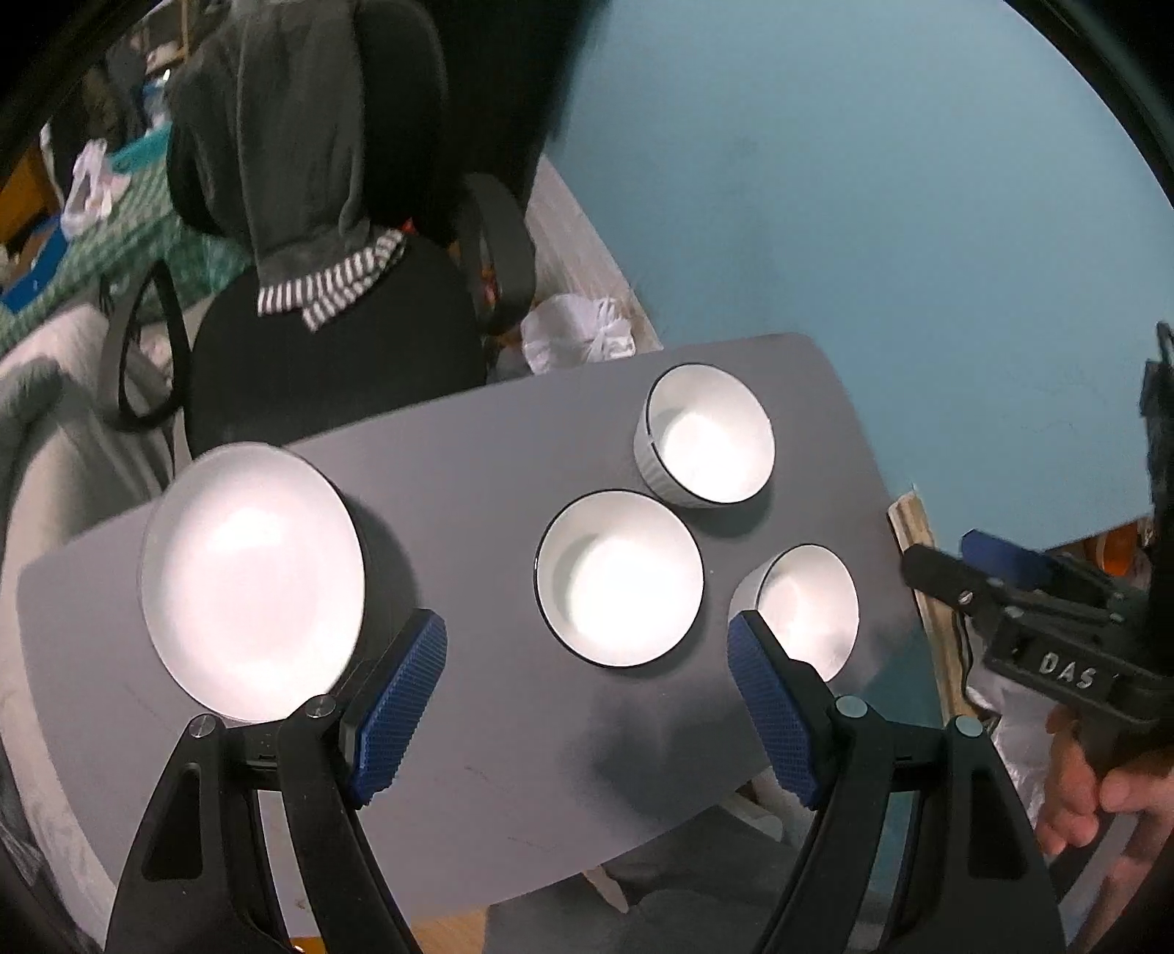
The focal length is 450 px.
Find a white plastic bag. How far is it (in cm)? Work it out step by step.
Location: (569, 329)
Endpoints: (522, 339), (625, 319)
Apparent size = sqrt((625 - 522)^2 + (339 - 319)^2) = 105 px
Physical size ≈ 18.9 cm
Depth = focal length * physical size / apparent size = 450 * 18.9 / 105 = 81.0 cm
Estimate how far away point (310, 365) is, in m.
0.518
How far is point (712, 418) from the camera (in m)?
0.341
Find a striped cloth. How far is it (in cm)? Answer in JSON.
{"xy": [323, 293], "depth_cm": 53.4}
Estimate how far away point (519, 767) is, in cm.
27.4
